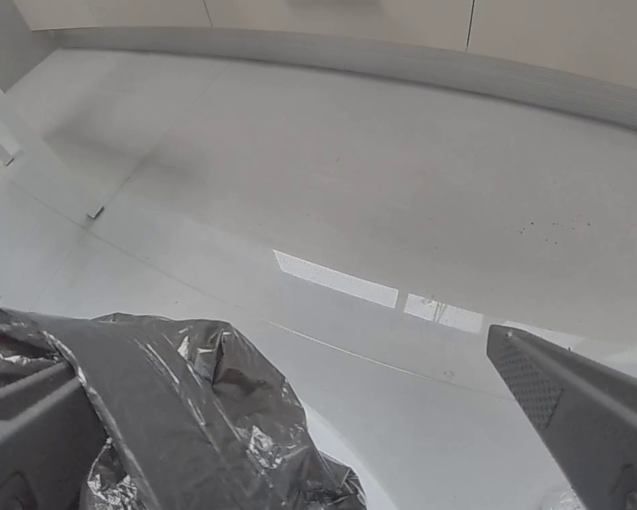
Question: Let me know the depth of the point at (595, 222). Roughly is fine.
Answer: About 39 cm.

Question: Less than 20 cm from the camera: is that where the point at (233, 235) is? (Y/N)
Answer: N.

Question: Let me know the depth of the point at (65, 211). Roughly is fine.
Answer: About 52 cm.

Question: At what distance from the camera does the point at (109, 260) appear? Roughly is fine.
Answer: About 46 cm.

